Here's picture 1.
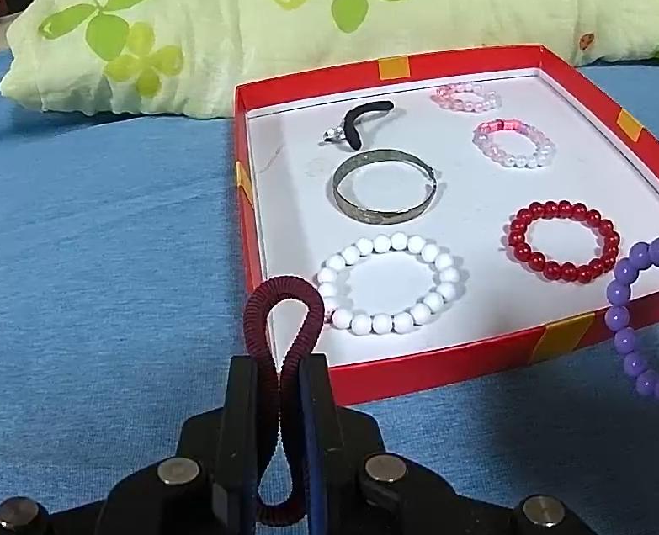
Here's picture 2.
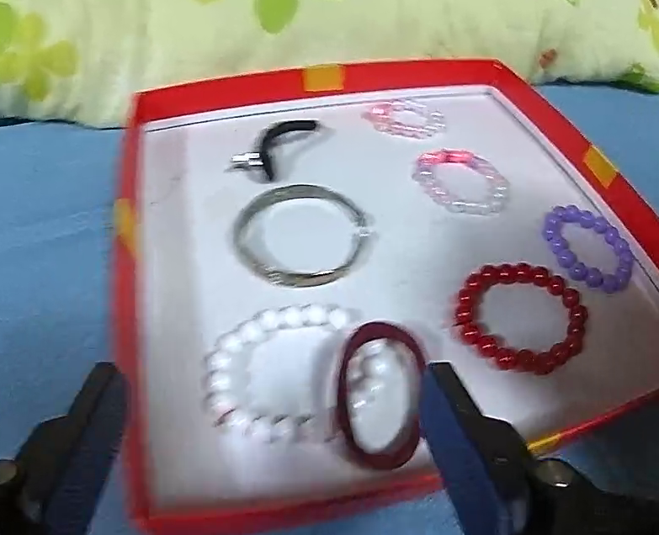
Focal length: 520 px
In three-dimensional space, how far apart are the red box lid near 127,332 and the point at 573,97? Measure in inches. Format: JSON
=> {"estimate_in": 15.5}
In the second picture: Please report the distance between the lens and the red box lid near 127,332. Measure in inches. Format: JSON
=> {"estimate_in": 7.4}
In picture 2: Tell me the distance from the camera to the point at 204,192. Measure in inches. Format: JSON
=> {"estimate_in": 10.8}
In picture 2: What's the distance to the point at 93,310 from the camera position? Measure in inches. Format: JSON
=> {"estimate_in": 8.7}
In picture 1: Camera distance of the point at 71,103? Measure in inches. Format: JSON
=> {"estimate_in": 15.5}
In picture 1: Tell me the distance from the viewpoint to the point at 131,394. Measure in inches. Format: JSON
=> {"estimate_in": 8.8}
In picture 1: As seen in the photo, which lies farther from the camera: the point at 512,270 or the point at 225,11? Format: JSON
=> {"estimate": "point at 225,11"}
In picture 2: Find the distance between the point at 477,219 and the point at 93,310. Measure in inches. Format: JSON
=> {"estimate_in": 7.8}
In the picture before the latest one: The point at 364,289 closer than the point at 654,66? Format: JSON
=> {"estimate": true}
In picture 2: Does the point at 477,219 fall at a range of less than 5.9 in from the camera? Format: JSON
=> {"estimate": false}
